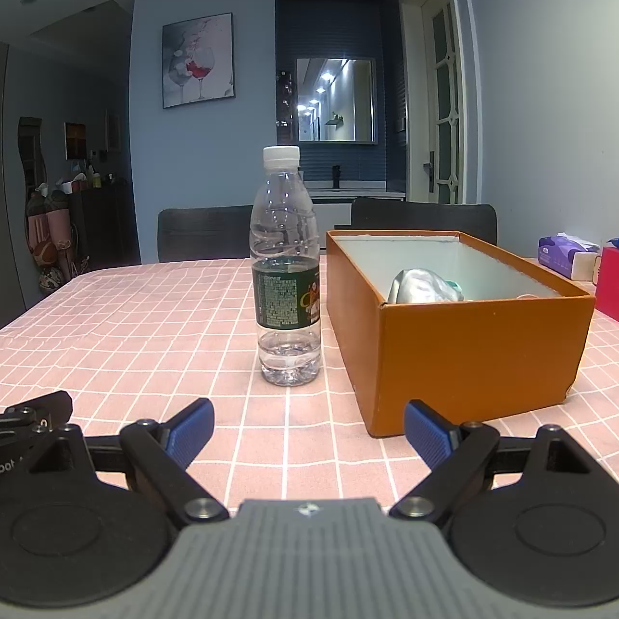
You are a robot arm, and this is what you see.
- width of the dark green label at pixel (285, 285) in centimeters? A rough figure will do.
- 6 cm
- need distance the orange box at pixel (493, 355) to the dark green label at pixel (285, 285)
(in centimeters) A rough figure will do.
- 19 cm
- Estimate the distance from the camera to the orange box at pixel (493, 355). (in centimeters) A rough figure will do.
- 26 cm
